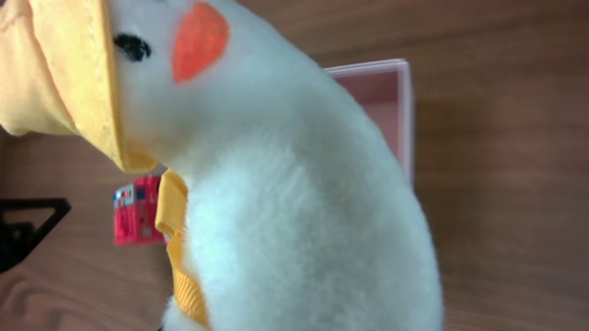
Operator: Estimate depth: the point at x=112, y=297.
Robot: ~47.3 cm
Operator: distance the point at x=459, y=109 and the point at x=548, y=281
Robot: ~16.8 cm
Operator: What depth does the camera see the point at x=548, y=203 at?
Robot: ~25.7 cm
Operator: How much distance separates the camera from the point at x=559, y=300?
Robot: ~24.5 cm
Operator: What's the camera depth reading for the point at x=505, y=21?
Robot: ~29.2 cm
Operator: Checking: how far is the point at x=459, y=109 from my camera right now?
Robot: ~29.8 cm
